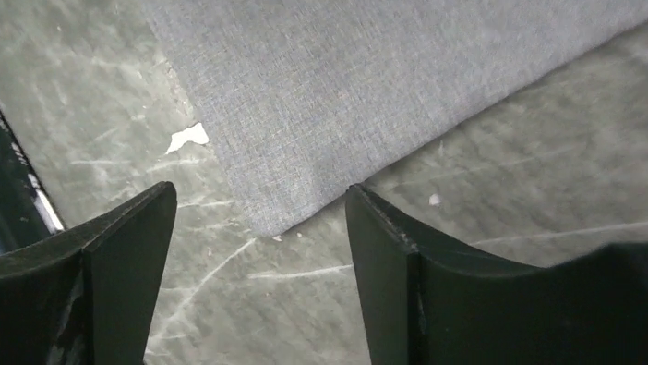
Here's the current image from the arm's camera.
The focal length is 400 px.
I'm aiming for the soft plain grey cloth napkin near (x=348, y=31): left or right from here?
right

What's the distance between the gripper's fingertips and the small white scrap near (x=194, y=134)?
about 12.3cm

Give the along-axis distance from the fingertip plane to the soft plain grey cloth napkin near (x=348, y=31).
about 11.0cm

